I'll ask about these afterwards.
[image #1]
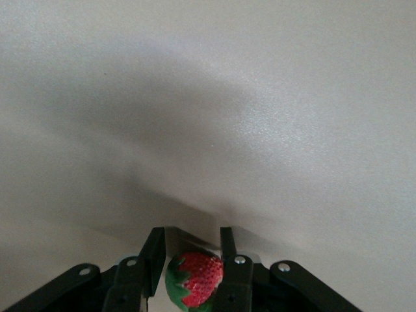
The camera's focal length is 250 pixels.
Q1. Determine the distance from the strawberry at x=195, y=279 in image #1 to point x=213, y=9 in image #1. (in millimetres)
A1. ~153mm

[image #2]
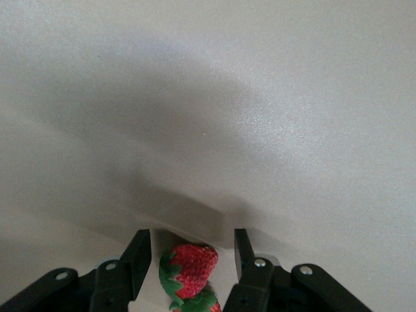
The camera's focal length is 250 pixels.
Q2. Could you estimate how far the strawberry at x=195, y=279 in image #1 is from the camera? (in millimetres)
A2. ~140mm

